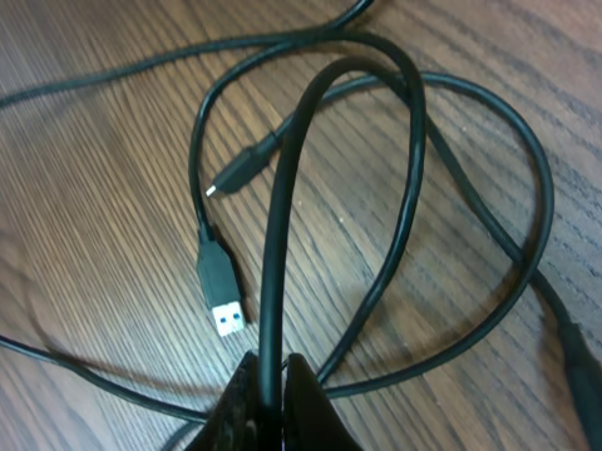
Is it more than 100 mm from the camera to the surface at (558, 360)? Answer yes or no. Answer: yes
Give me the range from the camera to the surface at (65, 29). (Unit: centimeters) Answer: Close to 21.9 cm.
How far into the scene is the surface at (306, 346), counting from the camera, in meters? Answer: 0.173 m or so.
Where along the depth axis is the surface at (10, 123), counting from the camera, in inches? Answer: 9.1 in from the camera.
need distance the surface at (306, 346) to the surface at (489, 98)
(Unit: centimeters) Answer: 12.1 cm or so.
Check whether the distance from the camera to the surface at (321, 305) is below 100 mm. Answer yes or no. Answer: no
